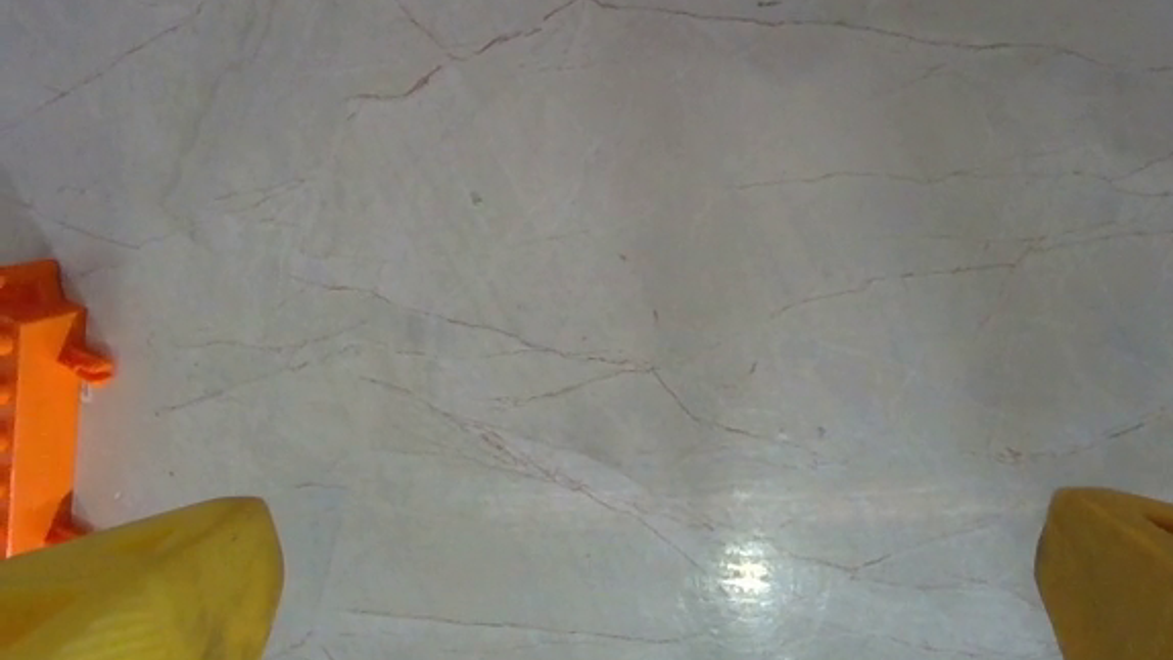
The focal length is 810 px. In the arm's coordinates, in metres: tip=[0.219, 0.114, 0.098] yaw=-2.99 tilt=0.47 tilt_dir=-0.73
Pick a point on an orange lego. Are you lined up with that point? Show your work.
Orange lego: at (48, 360)
Where the gripper would land: (781, 356)
Error right in the picture ≈ -0.219 m
Error up in the picture ≈ -0.014 m
Picture right, in the arm's axes = (cos(yaw), sin(yaw)) = (cos(-2.99), sin(-2.99)) = (-0.989, -0.151)
Picture up, in the arm's axes = (-sin(yaw), cos(yaw)) = (0.151, -0.989)
Move = error right × picture right + error up × picture up = -0.219 × (-0.989, -0.151) + (-0.014) × (0.151, -0.989) = (0.214, 0.047) m
New position = tip + move = (0.219, 0.114) + (0.214, 0.047) = (0.433, 0.161) m
Distance to move = √(0.214² + 0.047²) = 0.219 m
Lined up (within 0.02 m)? 0.219 ≥ 0.02, so no
